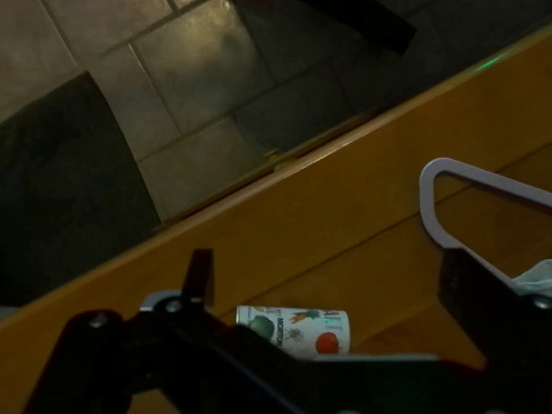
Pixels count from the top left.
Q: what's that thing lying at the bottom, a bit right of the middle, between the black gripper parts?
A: it's a white container with pictures of vegetables on it, lying on its side.
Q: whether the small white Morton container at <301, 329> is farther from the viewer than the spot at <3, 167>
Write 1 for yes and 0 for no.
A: 0
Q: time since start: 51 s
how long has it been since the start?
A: 51 s
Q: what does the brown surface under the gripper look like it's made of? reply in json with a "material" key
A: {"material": "wood"}
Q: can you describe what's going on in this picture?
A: a black gripper is hovering over a brown wooden surface, with a white printed container lying on its side and a pale hanger-like loop off to the right. past the edge of the wood there's a tiled floor with a dark mat on it. the whole scene is pretty dim.
